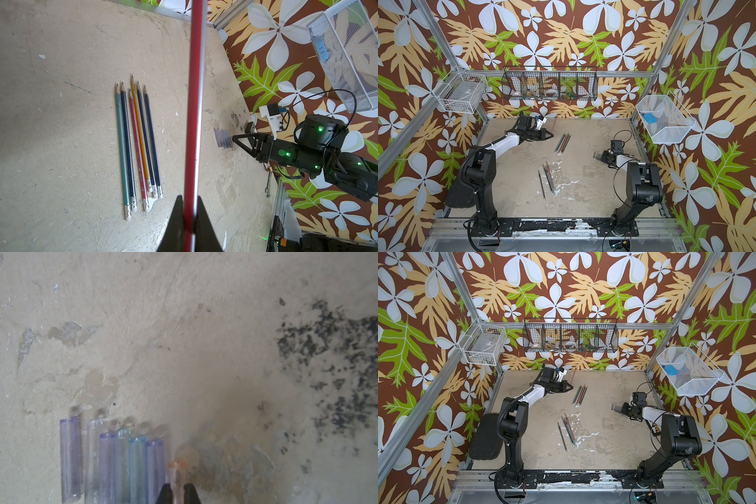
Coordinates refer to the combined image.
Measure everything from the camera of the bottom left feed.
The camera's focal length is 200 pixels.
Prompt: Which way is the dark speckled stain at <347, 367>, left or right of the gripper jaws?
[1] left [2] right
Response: 2

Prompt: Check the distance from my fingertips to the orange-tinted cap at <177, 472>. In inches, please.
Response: 0.5 in

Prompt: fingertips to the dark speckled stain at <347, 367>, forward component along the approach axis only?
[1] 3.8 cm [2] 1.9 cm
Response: 2

